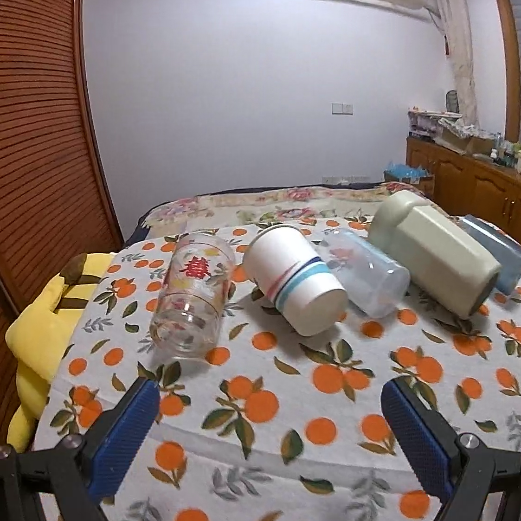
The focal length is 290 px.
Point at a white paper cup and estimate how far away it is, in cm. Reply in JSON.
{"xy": [287, 270], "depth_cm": 22.5}
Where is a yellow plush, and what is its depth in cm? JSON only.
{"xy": [37, 339], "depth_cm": 34.2}
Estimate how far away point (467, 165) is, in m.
1.321
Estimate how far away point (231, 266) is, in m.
0.268
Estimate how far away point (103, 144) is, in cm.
161.6
